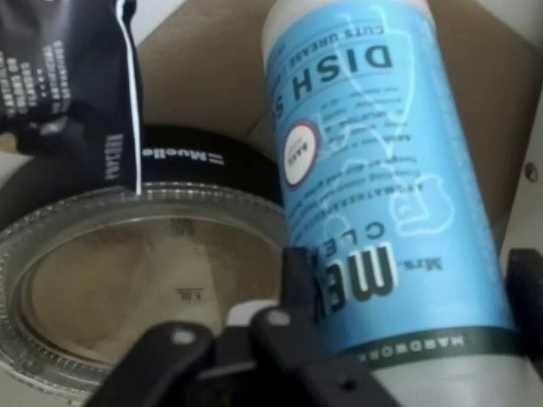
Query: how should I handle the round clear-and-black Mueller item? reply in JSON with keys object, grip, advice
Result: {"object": "round clear-and-black Mueller item", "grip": "gentle", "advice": "Hold it by the sides with light force and lift slowly, since the clear part may crack or slip."}
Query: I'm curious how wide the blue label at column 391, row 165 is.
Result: About 53 mm
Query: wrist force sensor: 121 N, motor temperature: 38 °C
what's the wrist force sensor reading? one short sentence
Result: The wrist force sensor reads 121 N.
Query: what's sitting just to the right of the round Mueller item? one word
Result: Bottle
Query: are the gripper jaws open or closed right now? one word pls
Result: Open
